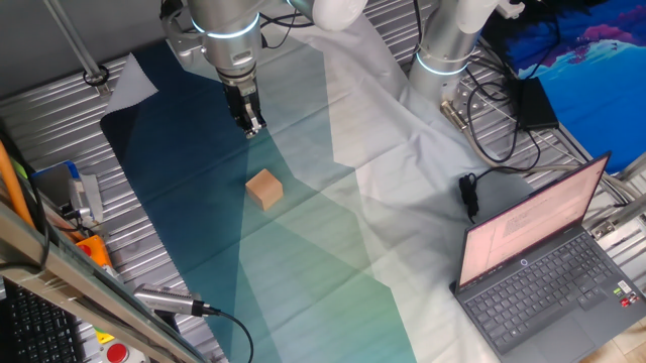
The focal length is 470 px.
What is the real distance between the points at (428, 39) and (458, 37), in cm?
7.1
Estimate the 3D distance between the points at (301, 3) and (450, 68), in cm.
53.3
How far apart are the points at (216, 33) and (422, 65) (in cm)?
57.1
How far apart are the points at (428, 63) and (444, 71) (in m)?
0.042
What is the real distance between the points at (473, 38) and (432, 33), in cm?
9.0
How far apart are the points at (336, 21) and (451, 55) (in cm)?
47.3
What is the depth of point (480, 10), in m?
0.919
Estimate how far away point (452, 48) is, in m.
1.011
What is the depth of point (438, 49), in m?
1.025
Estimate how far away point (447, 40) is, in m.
0.995
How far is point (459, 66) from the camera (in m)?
1.071
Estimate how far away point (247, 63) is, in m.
0.746
